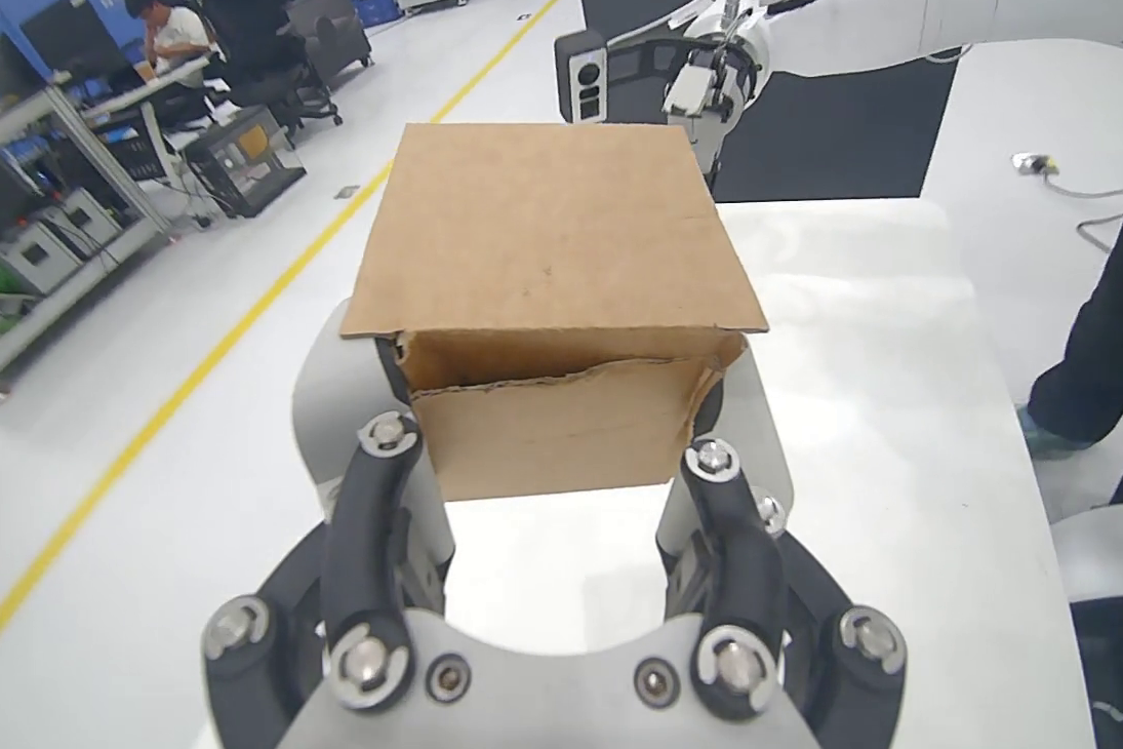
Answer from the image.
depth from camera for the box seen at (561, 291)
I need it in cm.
9.9 cm.
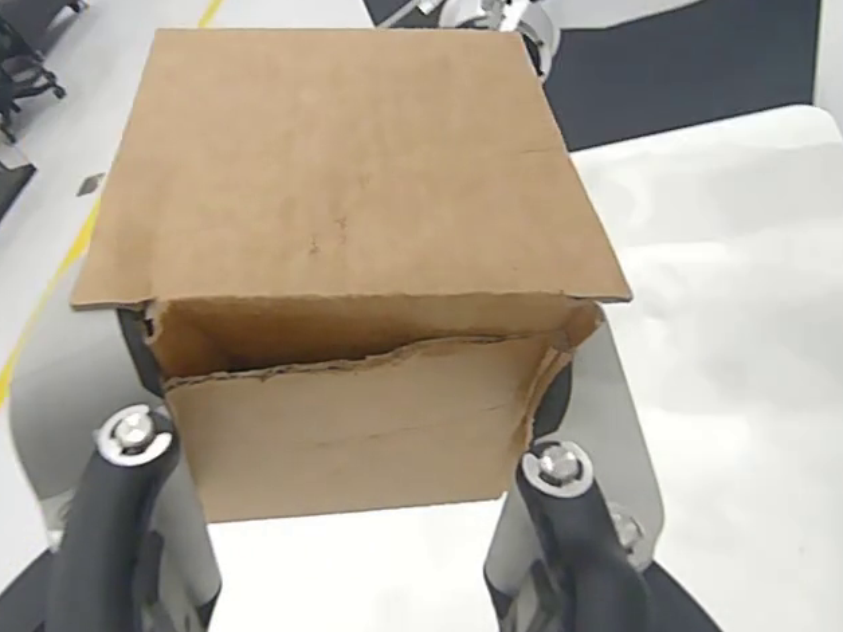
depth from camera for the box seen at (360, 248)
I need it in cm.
9.8 cm.
